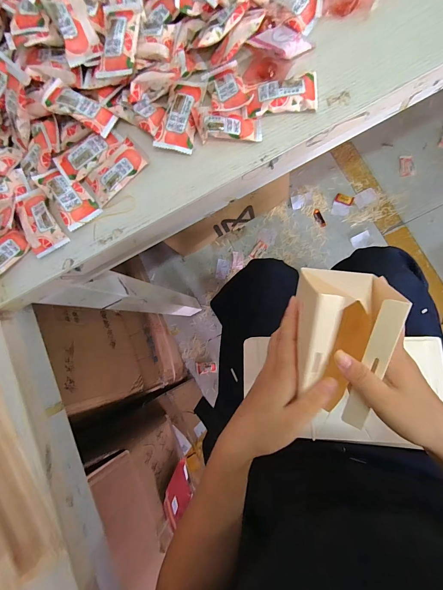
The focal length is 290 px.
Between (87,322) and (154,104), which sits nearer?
(154,104)

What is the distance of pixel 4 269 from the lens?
0.310 metres

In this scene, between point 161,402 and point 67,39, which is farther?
point 161,402

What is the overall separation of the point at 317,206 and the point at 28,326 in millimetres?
906

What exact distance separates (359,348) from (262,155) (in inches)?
8.00

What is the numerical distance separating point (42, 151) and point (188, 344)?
78.0 cm

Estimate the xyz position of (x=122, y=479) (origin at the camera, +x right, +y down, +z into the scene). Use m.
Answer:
(-0.172, 0.319, 0.497)

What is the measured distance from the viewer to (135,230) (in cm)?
29.8

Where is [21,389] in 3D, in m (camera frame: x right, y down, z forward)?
(-0.214, 0.102, 0.306)

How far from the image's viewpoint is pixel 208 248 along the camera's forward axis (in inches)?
40.49

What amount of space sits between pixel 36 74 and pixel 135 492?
61.6cm

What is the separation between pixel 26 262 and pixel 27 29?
23.5 centimetres

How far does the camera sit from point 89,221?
307mm

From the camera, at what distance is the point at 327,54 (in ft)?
0.921

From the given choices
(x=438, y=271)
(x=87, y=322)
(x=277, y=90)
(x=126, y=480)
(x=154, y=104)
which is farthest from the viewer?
(x=438, y=271)

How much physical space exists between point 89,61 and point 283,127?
211 millimetres

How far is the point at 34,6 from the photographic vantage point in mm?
284

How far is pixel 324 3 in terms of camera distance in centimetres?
28.1

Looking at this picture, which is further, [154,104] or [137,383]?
[137,383]

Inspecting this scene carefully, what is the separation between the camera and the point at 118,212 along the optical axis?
0.304 m

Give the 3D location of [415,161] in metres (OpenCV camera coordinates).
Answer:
(0.636, -0.438, 0.941)

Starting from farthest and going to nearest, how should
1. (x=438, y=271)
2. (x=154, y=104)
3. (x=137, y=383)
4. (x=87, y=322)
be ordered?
(x=438, y=271), (x=137, y=383), (x=87, y=322), (x=154, y=104)

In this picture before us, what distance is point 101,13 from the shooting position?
29.6cm
